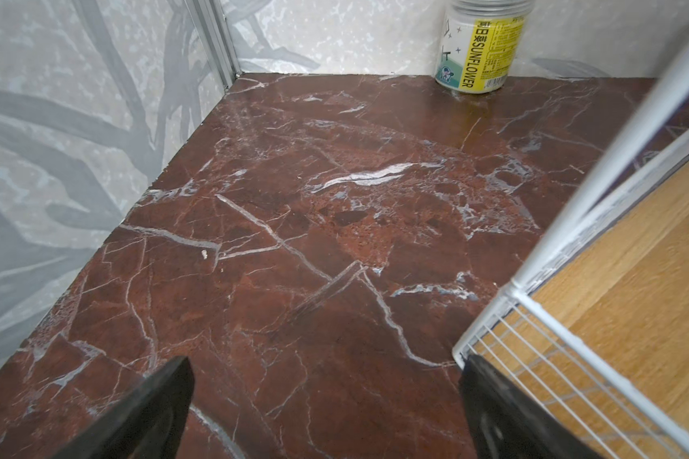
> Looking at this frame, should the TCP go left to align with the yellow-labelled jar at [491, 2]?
no
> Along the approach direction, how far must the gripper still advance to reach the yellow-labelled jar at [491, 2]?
0.256 m
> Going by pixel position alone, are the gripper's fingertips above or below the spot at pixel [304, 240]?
below
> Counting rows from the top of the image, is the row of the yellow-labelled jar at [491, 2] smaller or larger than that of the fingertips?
smaller
